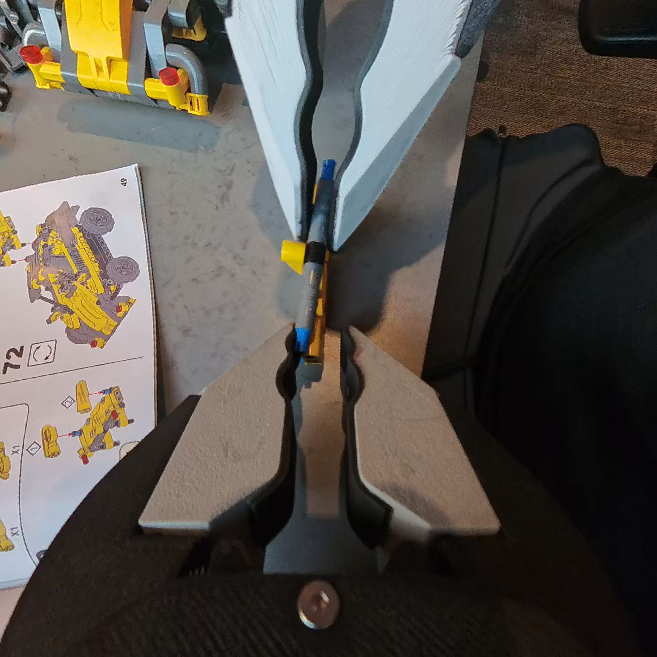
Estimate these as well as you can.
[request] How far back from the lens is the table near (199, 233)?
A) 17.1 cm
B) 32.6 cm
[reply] A
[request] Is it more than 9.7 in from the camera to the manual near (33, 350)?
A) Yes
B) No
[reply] B
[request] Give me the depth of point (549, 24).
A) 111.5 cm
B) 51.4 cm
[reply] A
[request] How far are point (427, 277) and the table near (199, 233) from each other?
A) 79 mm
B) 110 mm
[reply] B
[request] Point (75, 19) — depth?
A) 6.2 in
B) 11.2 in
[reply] A
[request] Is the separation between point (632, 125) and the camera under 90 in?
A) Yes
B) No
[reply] A
